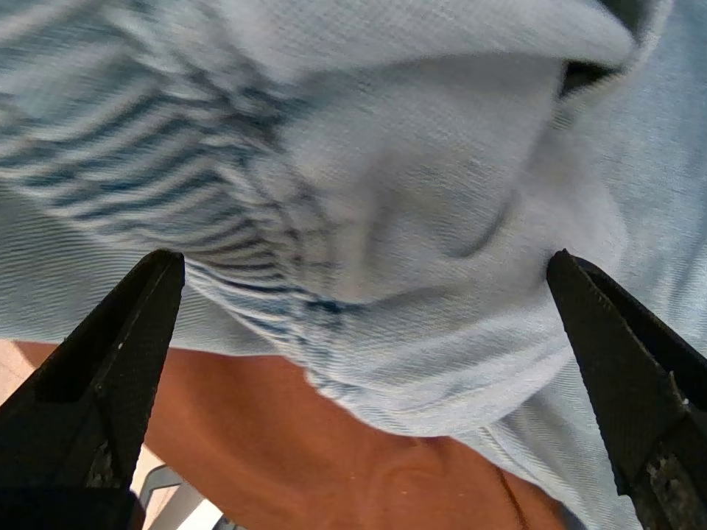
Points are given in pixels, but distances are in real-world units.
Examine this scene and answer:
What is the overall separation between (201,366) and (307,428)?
7.7 cm

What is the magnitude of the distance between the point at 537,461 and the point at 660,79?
0.594 feet

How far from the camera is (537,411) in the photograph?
0.230 meters

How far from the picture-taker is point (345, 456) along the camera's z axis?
293 mm

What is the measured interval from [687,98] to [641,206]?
0.048m

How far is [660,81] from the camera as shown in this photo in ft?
0.685

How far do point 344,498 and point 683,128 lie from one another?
27.2cm

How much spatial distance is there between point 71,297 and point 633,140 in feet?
0.755

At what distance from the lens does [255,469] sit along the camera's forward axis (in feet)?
0.987

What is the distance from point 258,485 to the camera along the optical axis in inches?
12.10

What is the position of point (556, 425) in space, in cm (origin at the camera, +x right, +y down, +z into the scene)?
(9.7, 7.7, 23.0)

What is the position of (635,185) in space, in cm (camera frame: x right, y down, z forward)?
(12.6, -3.6, 21.8)

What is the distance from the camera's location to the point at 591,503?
0.229 metres

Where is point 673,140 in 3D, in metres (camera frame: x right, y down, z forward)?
(0.139, -0.054, 0.211)

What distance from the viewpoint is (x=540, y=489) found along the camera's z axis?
256mm

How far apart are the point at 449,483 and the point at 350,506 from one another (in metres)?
0.072

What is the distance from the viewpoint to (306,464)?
0.301m

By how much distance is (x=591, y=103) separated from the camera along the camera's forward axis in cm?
21.5
